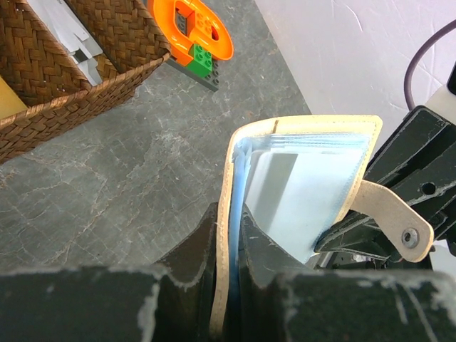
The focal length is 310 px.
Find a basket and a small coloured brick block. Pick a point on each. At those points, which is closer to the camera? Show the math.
Basket: pixel (21, 50), depth ≈ 22.0 cm
Small coloured brick block: pixel (201, 64), depth ≈ 40.5 cm
Depths: 22.0 < 40.5
Closer to the camera: basket
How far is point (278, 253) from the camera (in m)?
0.09
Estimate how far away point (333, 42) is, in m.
0.67
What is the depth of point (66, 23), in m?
0.29
